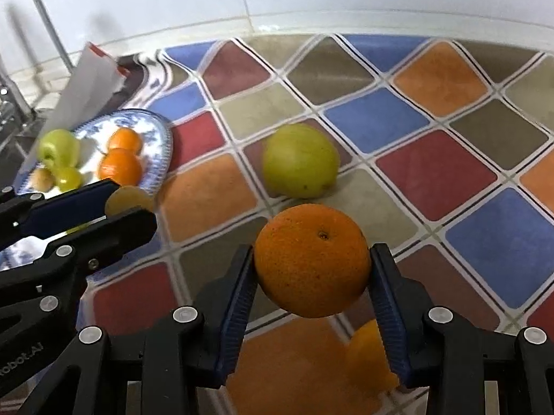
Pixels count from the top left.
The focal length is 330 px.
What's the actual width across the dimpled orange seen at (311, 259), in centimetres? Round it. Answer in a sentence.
Width-wise, the dimpled orange seen at (311, 259) comes in at 4 cm.
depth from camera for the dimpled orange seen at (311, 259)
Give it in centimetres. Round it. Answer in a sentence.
From where the picture was taken, the dimpled orange seen at (311, 259) is about 10 cm away.
